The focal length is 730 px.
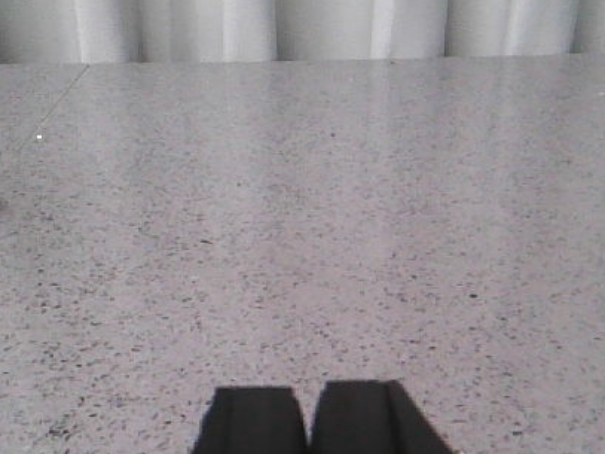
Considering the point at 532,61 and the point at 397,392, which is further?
the point at 532,61

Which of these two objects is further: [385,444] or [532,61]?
[532,61]

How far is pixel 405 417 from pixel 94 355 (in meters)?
0.198

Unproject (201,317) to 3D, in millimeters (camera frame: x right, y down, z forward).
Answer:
(-41, 36, 292)

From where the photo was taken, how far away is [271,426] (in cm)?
9.4

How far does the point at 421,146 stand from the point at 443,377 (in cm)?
24.1

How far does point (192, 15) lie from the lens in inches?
27.35

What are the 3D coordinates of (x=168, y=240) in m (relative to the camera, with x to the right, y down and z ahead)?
(-0.065, 0.007, 0.354)

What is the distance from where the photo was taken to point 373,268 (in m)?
0.329

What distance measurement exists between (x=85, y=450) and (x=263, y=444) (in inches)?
6.12

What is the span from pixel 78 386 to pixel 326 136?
0.281 meters

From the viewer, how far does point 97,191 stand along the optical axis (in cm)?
40.6

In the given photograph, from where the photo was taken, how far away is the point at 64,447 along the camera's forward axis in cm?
22.7

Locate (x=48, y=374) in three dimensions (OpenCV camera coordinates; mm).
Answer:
(-90, 52, 259)

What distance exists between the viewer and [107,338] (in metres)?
0.279

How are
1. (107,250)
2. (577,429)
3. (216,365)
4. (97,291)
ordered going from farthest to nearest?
(107,250)
(97,291)
(216,365)
(577,429)

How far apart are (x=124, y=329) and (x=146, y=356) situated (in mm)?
21

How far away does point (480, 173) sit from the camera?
1.419ft

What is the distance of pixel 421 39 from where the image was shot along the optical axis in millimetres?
696

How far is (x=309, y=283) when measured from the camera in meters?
0.317

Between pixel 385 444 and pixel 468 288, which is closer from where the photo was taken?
pixel 385 444

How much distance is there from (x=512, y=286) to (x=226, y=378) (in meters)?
0.133

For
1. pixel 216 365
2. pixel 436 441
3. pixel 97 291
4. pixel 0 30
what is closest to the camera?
pixel 436 441
